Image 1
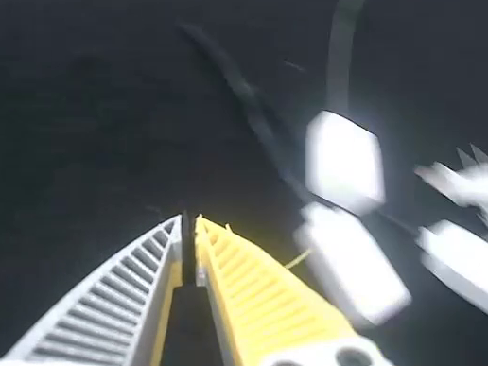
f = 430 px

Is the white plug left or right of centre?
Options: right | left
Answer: right
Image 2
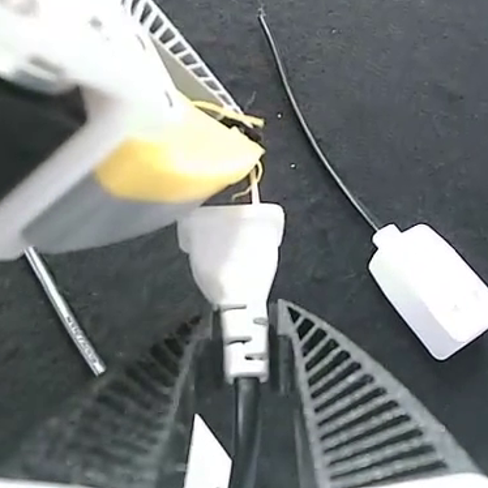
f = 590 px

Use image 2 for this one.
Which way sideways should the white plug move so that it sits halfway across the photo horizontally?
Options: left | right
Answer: left
